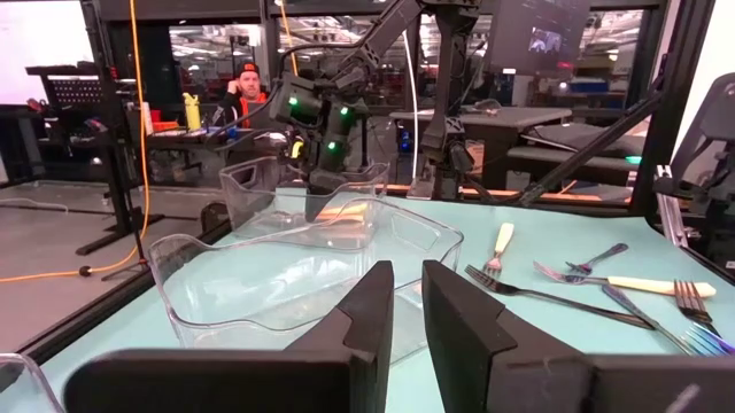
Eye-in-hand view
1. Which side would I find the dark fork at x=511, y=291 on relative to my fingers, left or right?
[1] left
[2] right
2
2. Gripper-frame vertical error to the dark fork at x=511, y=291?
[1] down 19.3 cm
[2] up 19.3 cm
1
